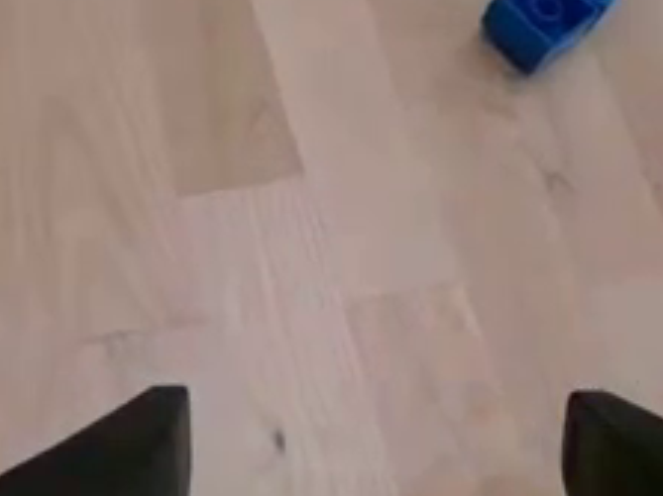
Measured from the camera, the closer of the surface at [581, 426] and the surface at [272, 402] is the surface at [581, 426].
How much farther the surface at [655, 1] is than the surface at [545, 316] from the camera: 78 millimeters.
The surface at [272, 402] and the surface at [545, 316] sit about 109 millimeters from each other.
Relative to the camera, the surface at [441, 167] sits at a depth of 372 millimeters.
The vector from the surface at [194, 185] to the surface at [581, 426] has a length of 254 millimeters.
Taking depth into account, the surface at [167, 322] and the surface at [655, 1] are 267 millimeters apart.
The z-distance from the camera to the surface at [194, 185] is 343 millimeters.
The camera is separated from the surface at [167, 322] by 321 millimeters.
